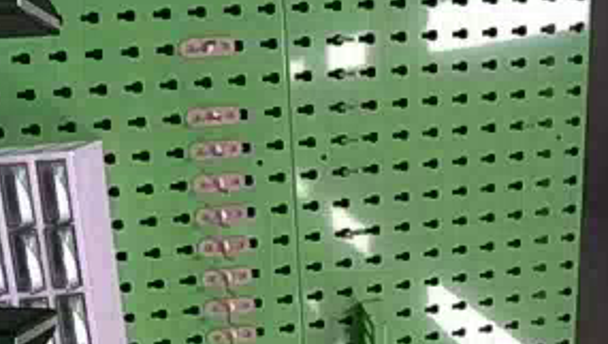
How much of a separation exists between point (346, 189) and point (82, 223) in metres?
0.390

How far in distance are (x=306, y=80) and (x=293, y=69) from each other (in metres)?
0.034

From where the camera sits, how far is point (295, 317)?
2.446ft

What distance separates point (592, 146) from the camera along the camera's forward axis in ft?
2.900

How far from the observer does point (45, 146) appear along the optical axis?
1.953ft

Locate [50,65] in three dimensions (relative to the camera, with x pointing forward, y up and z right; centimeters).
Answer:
(60.8, 14.9, -35.3)

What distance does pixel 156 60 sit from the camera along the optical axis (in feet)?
2.094

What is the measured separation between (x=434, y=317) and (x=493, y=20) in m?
0.488

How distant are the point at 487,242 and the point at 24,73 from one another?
760 millimetres

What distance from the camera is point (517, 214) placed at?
0.809 meters

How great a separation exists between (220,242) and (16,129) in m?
0.336

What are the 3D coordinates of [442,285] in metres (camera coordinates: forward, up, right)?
(0.792, -0.189, 0.229)

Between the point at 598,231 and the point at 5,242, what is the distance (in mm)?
991

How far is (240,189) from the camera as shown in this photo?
0.692 meters

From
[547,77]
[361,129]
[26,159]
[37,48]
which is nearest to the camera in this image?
[26,159]

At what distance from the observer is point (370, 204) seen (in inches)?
29.12

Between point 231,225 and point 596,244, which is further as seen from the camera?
point 596,244

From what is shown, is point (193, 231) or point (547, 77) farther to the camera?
point (547, 77)

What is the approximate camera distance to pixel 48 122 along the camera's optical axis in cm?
62.0

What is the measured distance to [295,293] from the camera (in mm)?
739

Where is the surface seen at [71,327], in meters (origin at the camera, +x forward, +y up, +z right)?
(0.523, -0.185, -0.277)

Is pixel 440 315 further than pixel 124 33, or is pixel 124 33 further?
pixel 440 315

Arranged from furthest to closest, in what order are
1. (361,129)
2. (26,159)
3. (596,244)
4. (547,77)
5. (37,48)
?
(596,244), (547,77), (361,129), (37,48), (26,159)
